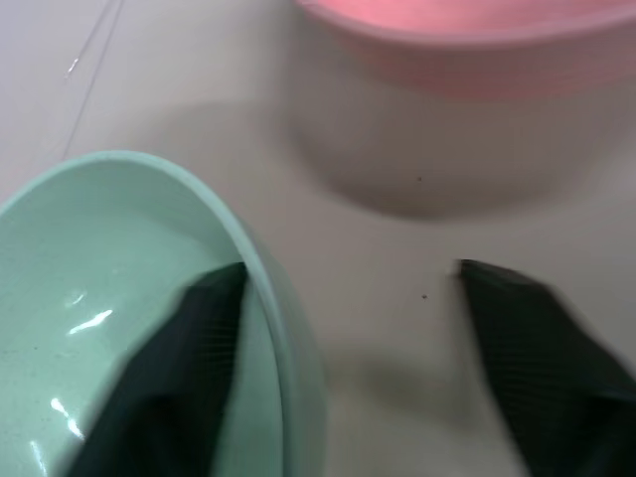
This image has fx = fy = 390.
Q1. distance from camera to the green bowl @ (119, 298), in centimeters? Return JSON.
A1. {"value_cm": 15}

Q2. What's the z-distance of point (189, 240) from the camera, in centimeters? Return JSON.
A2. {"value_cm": 13}

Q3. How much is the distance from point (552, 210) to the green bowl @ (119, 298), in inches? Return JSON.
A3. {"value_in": 6}

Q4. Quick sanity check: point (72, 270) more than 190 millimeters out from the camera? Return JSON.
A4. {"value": false}

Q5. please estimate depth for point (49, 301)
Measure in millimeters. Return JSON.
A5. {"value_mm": 144}

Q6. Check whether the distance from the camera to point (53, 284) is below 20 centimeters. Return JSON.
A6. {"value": true}

